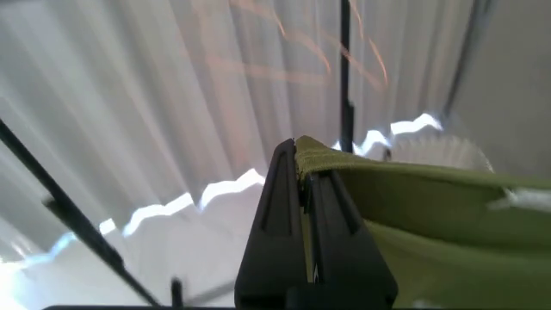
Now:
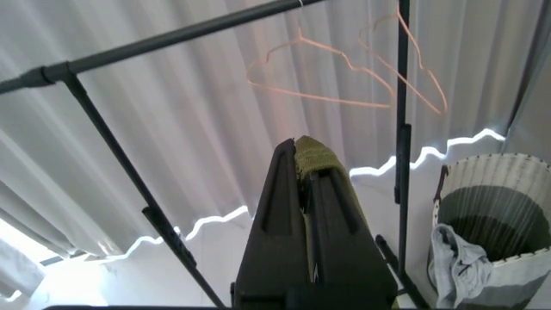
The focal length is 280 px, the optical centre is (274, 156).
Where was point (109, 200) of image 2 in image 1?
[23, 192]
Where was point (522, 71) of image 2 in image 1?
[456, 62]
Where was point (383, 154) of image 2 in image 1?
[331, 140]
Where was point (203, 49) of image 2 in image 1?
[133, 17]
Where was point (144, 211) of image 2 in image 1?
[48, 204]
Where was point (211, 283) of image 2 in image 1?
[150, 280]
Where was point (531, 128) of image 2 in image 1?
[463, 115]
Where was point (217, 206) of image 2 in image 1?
[157, 195]
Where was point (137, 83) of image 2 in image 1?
[50, 52]
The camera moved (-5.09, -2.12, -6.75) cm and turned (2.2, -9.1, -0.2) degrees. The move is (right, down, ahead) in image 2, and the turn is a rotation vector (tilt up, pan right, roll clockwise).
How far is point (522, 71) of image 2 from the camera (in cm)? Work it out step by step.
In image 1: (456, 62)
Lens distortion: small
Corrected for the turn = (456, 62) rotated by (-2.2, 9.1, 0.2) degrees = (524, 63)
Disparity in y = 63 - 71 = -8 px, too small to triangulate
Depth ~ 143.7 cm
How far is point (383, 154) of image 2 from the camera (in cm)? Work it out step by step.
In image 1: (331, 140)
Lens distortion: small
Corrected for the turn = (331, 140) rotated by (-2.2, 9.1, 0.2) degrees = (379, 151)
Disparity in x = 379 - 383 = -4 px, too small to triangulate
Depth ~ 163.1 cm
